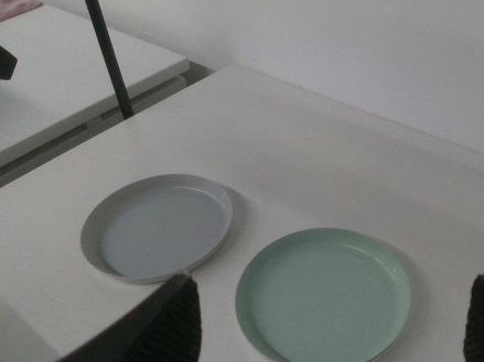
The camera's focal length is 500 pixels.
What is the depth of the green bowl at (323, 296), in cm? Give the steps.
Real size ≈ 18.5 cm
Edges: (235, 300), (411, 300)
Size in the image = 411 − 235 = 176 px
Depth = focal length × real size ÷ size in the image = 500 × 18.5 ÷ 176 = 52.6 cm
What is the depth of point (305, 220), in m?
0.637
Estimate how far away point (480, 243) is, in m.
0.588
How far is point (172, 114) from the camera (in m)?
0.856
